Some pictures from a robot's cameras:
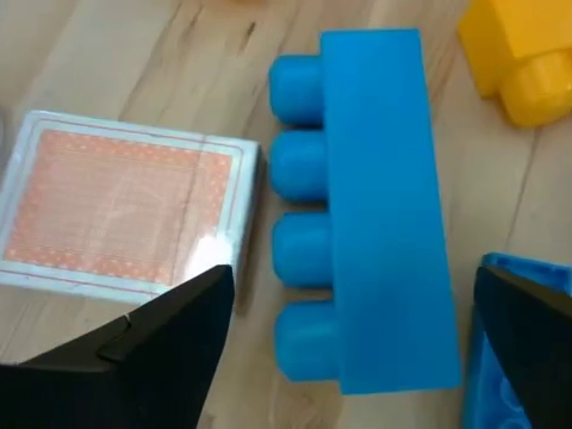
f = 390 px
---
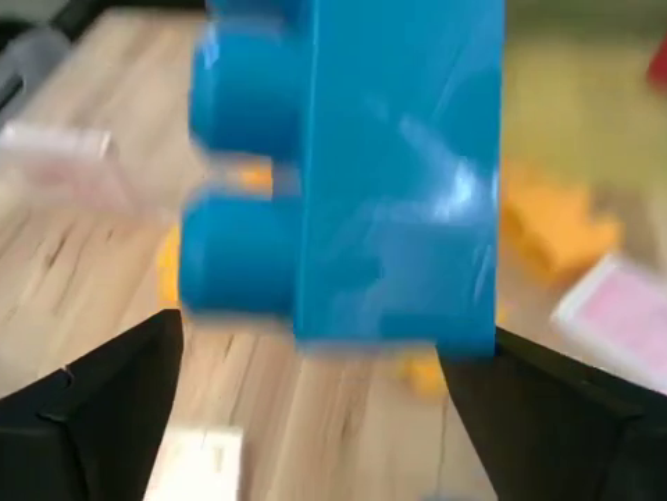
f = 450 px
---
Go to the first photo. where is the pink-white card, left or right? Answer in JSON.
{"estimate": "left"}
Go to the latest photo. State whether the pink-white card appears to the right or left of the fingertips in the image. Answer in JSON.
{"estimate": "right"}
